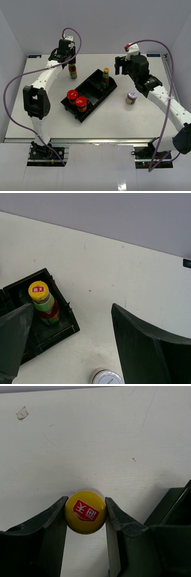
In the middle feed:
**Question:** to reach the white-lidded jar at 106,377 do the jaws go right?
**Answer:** yes

